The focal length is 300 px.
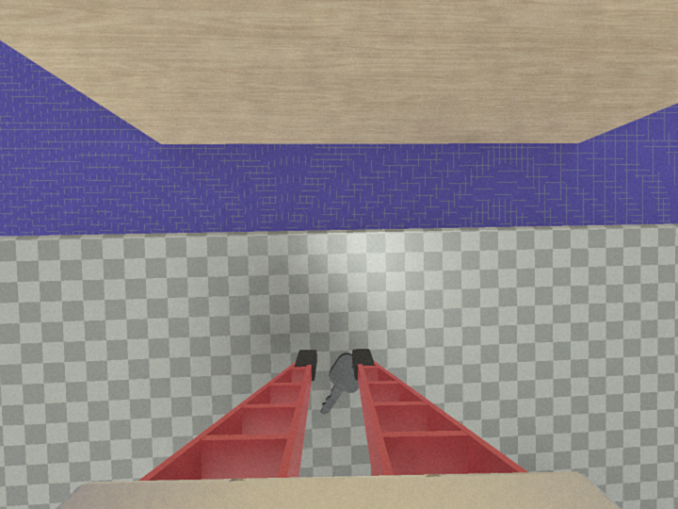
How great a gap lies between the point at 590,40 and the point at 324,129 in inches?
24.22

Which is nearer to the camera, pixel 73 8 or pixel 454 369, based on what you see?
pixel 454 369

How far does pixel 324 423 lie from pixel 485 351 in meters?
0.124

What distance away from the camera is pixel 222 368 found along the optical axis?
205mm

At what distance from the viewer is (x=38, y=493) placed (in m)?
0.200

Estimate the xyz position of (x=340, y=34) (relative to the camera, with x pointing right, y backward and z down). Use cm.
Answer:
(0.2, -50.5, -36.5)

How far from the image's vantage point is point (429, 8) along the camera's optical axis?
0.452m

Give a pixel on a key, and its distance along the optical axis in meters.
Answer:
(340, 381), 0.206 meters

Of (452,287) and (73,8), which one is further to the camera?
(73,8)

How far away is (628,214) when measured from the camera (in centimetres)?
110.5

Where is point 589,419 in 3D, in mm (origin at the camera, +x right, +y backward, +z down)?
(182, -221, 120)

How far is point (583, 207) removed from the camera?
1.095 metres

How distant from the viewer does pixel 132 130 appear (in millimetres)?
999

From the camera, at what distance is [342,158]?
1041mm

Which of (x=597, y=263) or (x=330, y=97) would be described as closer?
(x=597, y=263)

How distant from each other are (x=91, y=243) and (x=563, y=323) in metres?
0.328

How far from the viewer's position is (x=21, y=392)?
19.8 cm

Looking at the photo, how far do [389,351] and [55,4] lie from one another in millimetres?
645
